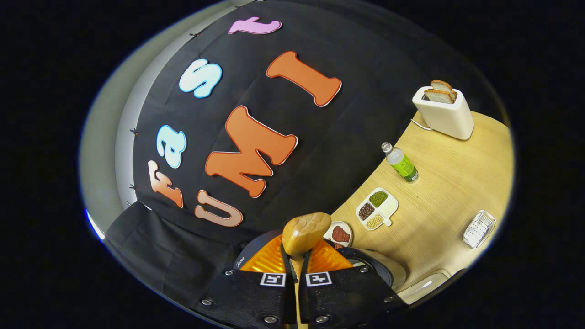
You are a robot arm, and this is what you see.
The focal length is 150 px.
* **point x=200, y=241 vs point x=221, y=107 nearer:** point x=221, y=107
* **sensor-to-point x=207, y=249 distance:** 76.7 centimetres
* **viewer distance to point x=272, y=97:** 50.2 centimetres
* **distance between point x=200, y=241 and point x=369, y=125:** 136.0 centimetres
